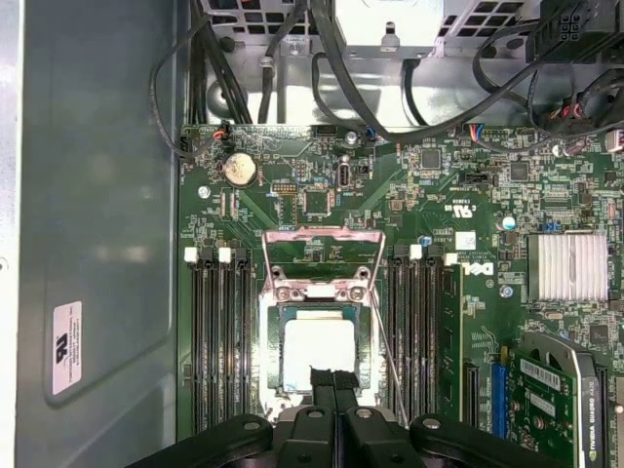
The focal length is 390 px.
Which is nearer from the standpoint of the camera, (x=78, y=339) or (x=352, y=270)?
(x=78, y=339)

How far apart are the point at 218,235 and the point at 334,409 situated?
0.511ft

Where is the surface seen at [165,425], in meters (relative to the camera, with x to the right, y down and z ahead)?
(-0.091, 0.117, 0.241)

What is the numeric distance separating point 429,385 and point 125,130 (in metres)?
0.23

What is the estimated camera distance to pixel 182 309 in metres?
0.25

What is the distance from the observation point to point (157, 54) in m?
0.22

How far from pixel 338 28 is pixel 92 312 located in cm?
16.0

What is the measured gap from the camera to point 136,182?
7.65 inches

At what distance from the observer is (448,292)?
9.14 inches

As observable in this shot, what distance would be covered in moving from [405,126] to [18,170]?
0.737 ft

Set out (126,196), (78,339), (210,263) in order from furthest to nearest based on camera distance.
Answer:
1. (210,263)
2. (126,196)
3. (78,339)

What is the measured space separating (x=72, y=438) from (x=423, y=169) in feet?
0.75

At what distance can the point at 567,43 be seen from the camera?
0.19 meters

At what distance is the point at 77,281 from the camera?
14.4cm

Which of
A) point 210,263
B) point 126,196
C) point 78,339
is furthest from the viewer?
point 210,263

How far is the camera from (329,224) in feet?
0.82

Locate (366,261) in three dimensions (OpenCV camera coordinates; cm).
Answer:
(3.6, 1.4, 25.0)

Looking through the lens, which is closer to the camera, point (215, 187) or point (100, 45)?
point (100, 45)

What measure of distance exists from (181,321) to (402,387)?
0.485 ft

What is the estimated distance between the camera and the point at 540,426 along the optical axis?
0.664ft

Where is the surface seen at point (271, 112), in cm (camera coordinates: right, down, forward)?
(-2.7, -8.8, 26.7)

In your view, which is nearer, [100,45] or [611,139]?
[100,45]

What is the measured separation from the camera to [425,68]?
26.7 centimetres
